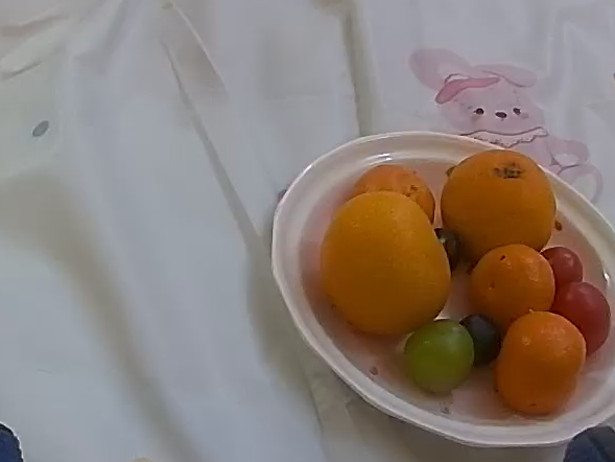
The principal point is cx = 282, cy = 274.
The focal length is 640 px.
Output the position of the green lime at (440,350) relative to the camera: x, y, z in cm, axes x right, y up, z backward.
(6.3, -4.4, -26.5)
